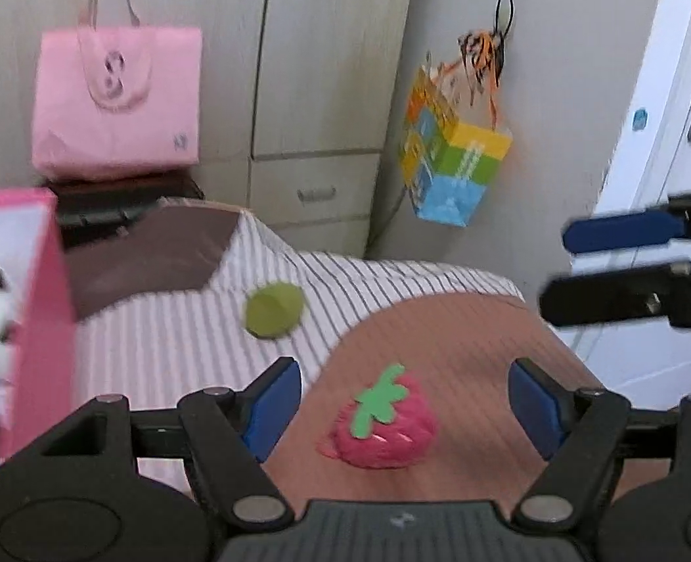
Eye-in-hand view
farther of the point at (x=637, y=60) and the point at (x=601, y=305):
the point at (x=637, y=60)
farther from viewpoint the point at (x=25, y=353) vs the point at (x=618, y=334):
the point at (x=618, y=334)
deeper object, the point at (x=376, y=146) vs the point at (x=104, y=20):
the point at (x=376, y=146)
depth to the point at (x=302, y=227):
1.212 m
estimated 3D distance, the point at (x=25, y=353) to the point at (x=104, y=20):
0.807 m
